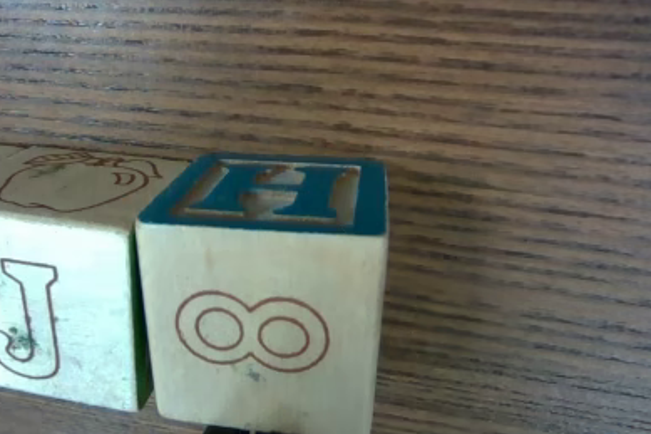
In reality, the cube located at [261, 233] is 0.029 m wide.
